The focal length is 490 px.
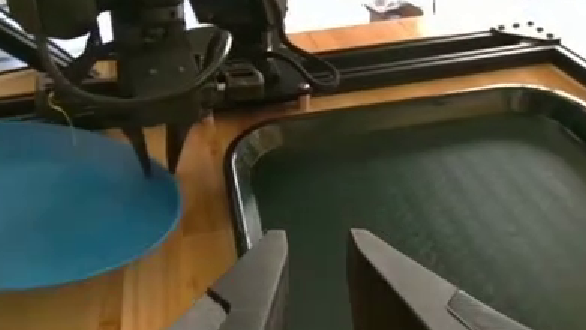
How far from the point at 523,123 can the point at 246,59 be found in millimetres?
288

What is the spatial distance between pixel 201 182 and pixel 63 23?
0.626 feet

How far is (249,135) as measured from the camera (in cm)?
45.2

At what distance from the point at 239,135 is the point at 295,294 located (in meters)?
0.173

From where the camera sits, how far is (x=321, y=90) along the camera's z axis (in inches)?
20.96

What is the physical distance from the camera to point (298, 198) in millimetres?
413

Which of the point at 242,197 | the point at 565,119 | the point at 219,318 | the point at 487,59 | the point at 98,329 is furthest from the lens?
the point at 487,59

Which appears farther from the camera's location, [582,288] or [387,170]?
[387,170]

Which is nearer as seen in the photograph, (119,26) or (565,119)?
(119,26)

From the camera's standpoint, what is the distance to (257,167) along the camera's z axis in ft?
1.464

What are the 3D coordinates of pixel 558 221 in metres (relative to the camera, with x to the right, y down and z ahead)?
(0.206, 0.044, 0.387)

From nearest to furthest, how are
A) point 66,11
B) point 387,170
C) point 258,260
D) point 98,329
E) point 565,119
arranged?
1. point 258,260
2. point 66,11
3. point 98,329
4. point 387,170
5. point 565,119

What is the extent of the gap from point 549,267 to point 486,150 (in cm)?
14.0

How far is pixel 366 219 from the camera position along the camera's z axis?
0.392 meters

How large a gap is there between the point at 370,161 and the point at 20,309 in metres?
0.306

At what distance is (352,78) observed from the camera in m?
0.544

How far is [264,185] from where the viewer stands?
42.6 centimetres

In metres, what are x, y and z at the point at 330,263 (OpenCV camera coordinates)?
(0.027, 0.071, 0.357)

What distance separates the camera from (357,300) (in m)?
0.096

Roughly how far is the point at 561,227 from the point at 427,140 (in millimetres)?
140

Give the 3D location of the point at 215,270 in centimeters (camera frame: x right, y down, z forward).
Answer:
(-5.8, 7.7, 35.5)

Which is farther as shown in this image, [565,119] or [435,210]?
[565,119]

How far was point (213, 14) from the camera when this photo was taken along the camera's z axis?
1.577 ft
